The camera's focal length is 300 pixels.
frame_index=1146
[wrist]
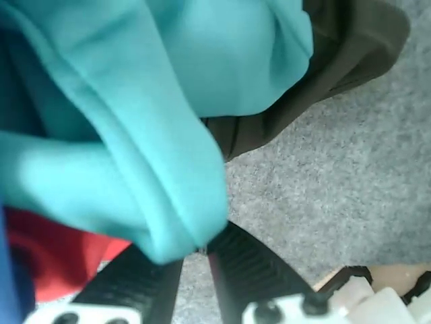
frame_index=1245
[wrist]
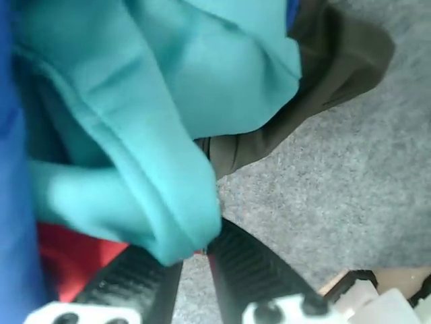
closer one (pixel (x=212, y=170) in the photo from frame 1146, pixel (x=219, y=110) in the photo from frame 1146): pixel (x=212, y=170) in the photo from frame 1146
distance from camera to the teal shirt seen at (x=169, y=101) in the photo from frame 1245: 78 mm
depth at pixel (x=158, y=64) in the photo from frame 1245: 87 mm
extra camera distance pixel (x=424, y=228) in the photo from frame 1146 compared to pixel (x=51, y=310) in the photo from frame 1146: 123 mm
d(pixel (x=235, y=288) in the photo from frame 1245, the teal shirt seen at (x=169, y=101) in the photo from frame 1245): 55 mm
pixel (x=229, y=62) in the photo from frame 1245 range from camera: 96 mm
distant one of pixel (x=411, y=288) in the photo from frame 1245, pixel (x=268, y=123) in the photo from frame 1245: pixel (x=411, y=288) in the photo from frame 1245
